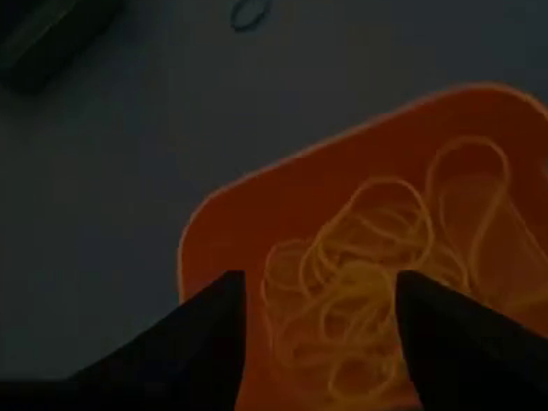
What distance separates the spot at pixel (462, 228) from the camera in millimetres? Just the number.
197
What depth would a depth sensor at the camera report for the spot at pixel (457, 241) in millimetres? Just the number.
194
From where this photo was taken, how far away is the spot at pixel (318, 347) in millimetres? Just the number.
206
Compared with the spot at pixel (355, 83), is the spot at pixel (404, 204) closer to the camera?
yes
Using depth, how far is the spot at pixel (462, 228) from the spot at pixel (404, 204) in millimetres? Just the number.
27
